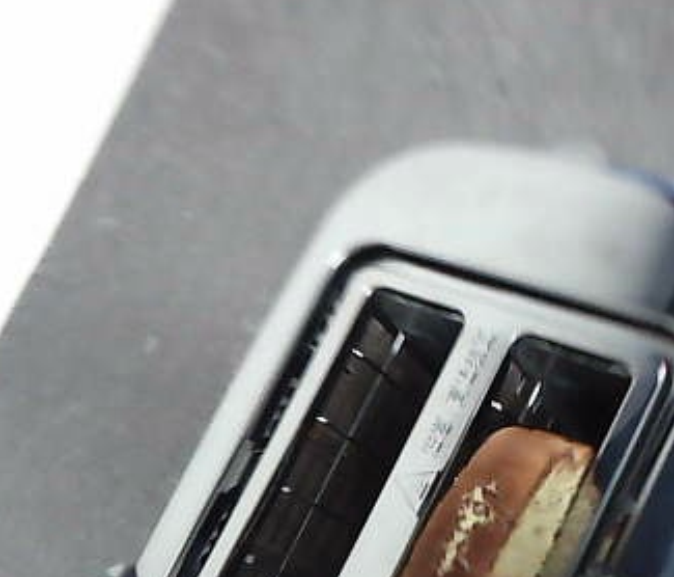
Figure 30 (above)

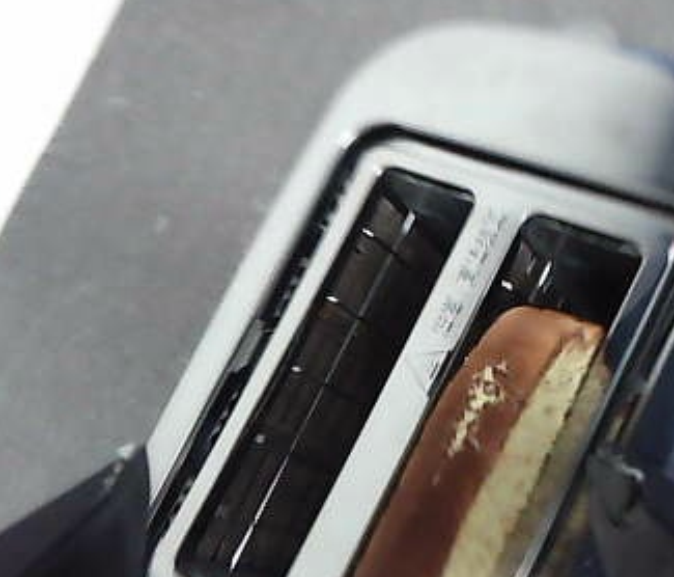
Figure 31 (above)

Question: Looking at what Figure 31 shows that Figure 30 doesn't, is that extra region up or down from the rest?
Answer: down

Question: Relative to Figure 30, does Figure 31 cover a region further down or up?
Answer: down

